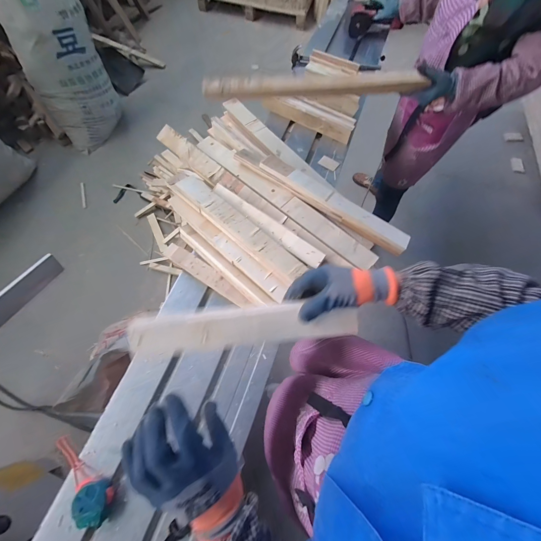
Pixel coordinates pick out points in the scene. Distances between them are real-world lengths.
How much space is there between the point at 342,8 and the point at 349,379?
1552 mm

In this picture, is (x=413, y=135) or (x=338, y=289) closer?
(x=338, y=289)

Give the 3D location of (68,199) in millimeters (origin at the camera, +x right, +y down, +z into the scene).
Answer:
(-1354, -475, 1729)

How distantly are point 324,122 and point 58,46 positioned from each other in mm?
1789

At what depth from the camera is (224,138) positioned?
788mm

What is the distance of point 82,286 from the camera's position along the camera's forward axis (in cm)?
154.0

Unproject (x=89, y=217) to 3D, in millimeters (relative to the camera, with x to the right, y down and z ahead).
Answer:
(-1174, -348, 1678)

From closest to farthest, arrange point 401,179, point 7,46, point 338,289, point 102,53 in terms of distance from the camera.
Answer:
point 338,289 → point 401,179 → point 7,46 → point 102,53

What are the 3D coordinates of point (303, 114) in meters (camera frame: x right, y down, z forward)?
(0.112, -0.532, 0.881)

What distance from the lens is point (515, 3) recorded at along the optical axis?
61.4 centimetres

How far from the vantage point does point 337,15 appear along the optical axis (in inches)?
45.79

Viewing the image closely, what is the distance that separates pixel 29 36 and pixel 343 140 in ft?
6.373

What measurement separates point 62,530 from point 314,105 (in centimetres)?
125.3

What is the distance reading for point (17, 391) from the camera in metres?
1.272

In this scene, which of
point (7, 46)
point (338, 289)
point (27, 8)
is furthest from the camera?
point (7, 46)

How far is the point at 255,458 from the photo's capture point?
543mm

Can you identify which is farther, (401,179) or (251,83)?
(401,179)

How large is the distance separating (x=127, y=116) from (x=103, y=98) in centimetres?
35.8

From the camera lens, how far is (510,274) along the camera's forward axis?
32.7cm

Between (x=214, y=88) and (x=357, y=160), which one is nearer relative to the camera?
(x=214, y=88)

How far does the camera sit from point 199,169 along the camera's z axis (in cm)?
71.2

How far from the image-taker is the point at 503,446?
0.154 meters

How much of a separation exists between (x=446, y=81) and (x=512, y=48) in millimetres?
181
